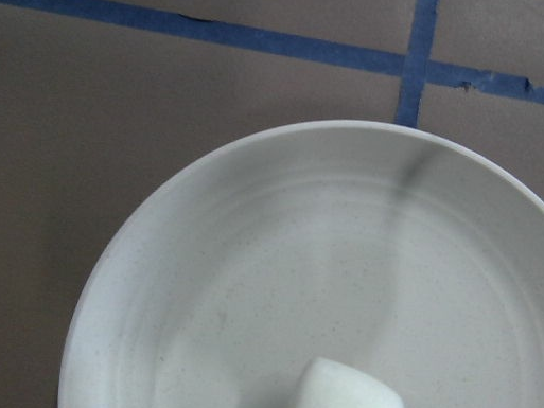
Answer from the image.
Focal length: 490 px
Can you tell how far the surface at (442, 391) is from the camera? 7.4 inches from the camera.
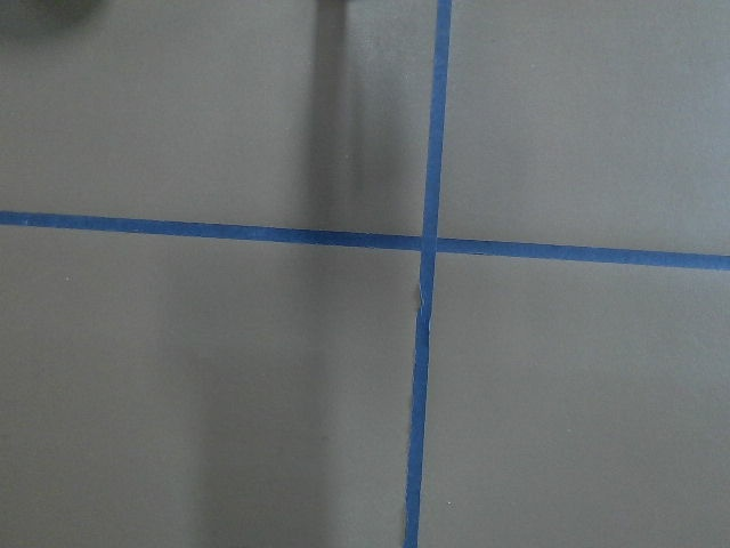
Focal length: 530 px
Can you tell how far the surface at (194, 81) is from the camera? 14.9 inches from the camera.
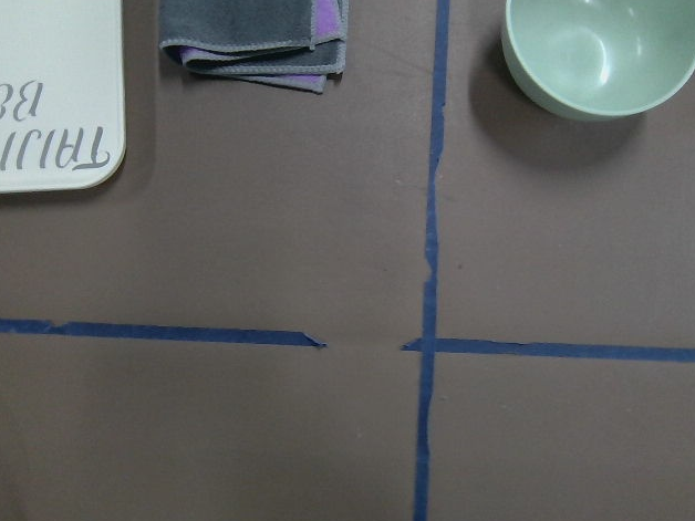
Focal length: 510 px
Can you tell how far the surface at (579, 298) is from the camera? 14.7 inches from the camera.
